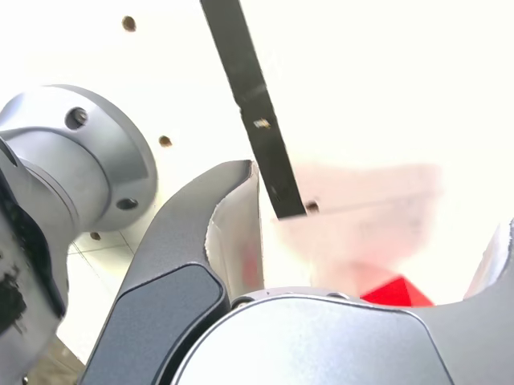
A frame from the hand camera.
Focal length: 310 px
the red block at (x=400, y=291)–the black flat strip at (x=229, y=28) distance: 206 mm
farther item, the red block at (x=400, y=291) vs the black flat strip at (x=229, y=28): the red block
